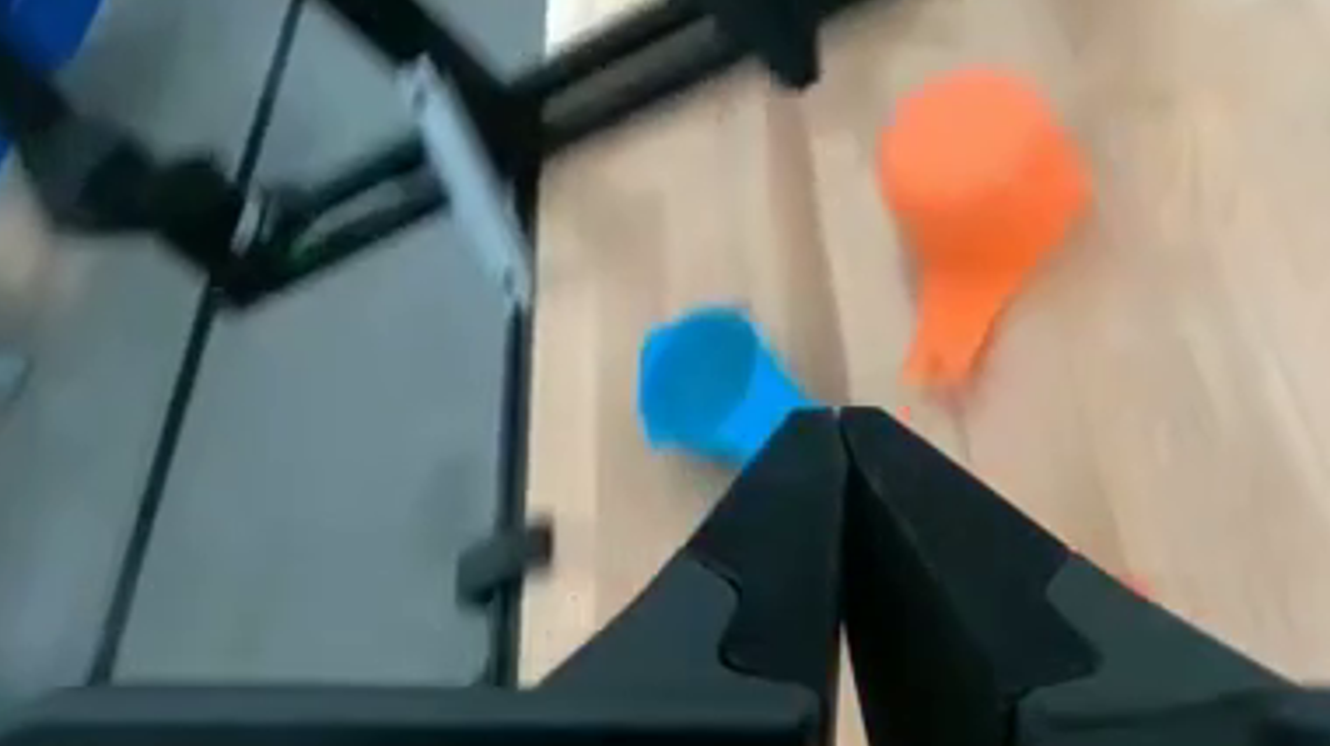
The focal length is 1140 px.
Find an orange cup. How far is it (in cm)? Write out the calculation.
Position in the image: (981, 166)
Edge pixels: (904, 236), (1082, 213)
Span in pixels = √((1082 − 904)² + (236 − 213)²) = 179 px
Actual span ≈ 7.6 cm
Depth = focal length × actual span / span in pixels = 1140 × 7.6 / 179 = 48.4 cm
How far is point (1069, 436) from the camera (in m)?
0.439
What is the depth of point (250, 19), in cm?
326.4
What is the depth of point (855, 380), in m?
0.506
